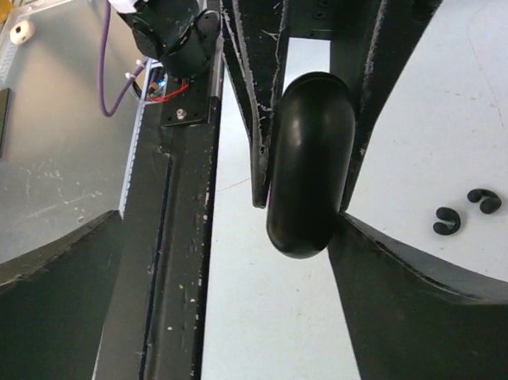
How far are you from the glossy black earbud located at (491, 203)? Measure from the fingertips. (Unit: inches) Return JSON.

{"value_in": 12.0}

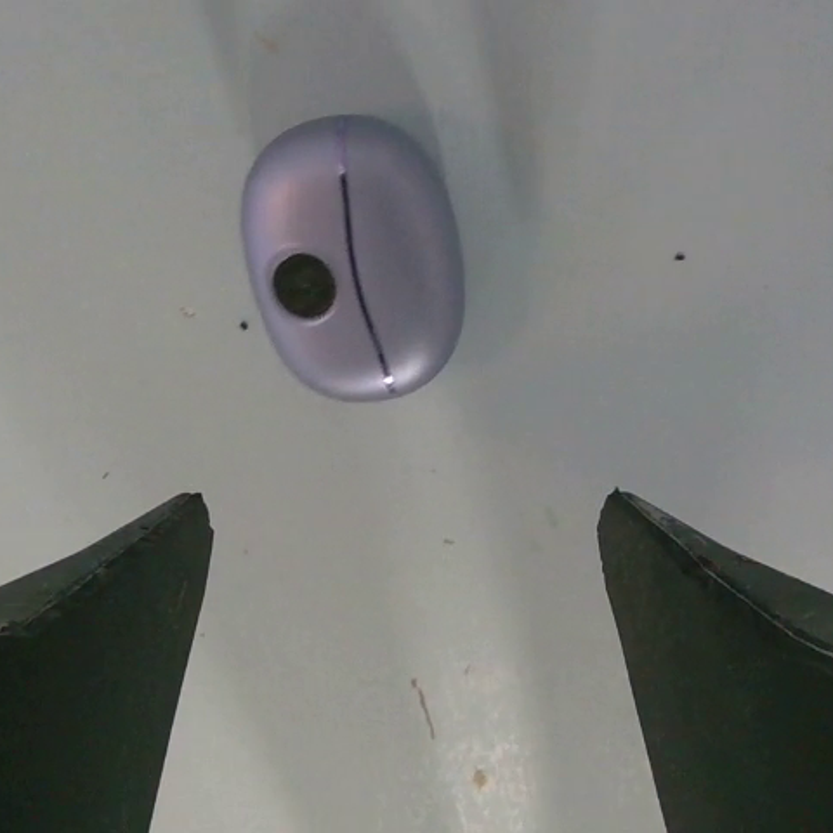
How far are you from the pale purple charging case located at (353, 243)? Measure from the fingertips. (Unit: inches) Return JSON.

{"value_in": 2.2}

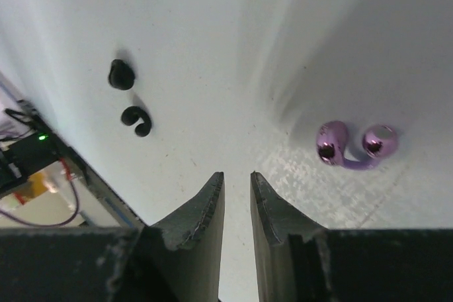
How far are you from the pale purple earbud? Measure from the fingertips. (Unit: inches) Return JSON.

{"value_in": 2.8}

